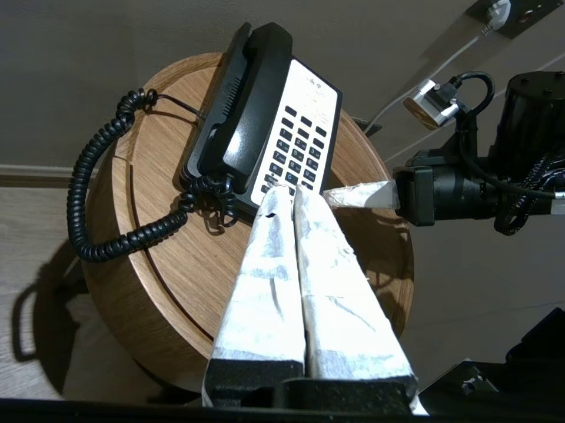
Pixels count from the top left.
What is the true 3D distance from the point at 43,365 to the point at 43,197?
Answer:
roughly 14.3 in
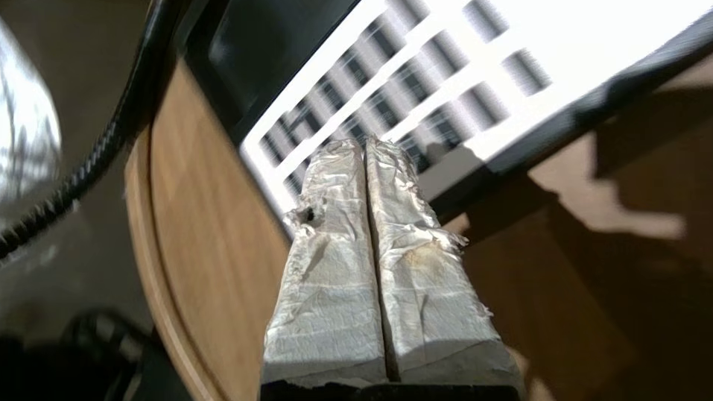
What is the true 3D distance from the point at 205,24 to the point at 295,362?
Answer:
roughly 8.1 in
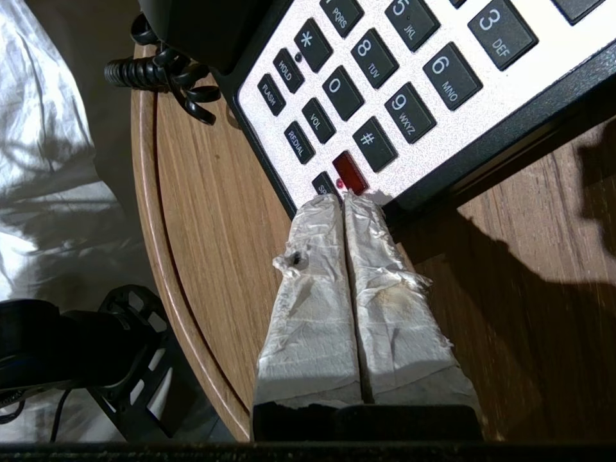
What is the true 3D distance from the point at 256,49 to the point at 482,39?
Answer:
roughly 3.4 in
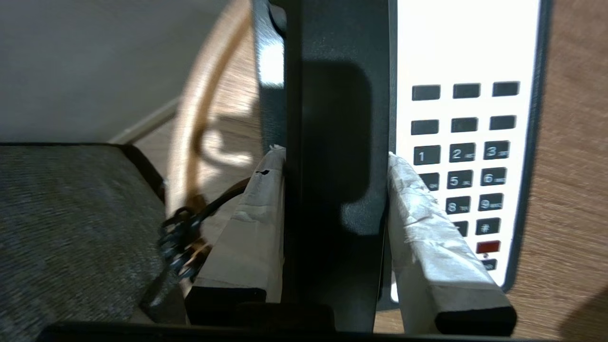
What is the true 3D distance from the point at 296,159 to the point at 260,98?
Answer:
roughly 3.1 in
